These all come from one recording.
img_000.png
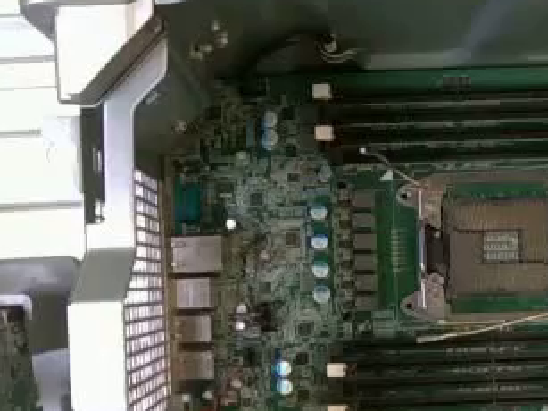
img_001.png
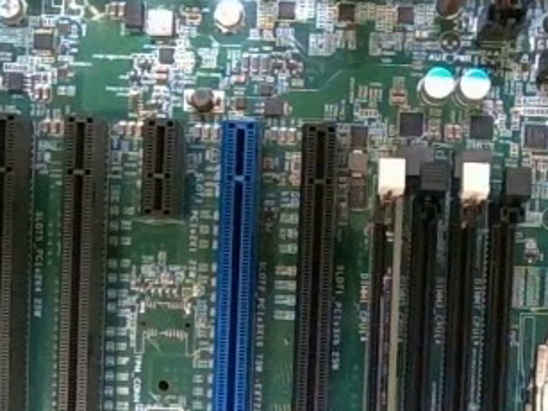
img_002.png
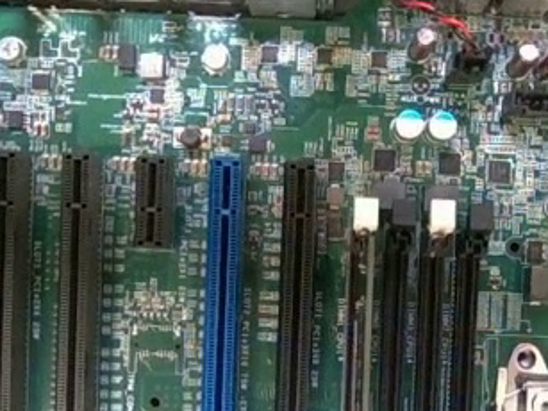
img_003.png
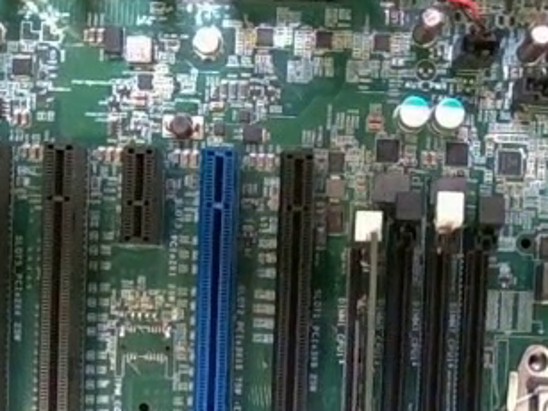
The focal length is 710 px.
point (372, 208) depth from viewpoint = 19.2 cm
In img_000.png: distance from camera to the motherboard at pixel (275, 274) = 35.8 cm
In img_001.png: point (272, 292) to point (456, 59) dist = 7.9 cm
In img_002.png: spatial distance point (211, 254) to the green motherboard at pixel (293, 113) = 4.7 cm
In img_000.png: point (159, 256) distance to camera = 32.1 cm
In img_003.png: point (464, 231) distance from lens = 18.5 cm
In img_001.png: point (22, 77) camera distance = 19.9 cm
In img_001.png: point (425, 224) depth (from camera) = 18.2 cm
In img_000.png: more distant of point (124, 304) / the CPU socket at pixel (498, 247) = the CPU socket at pixel (498, 247)
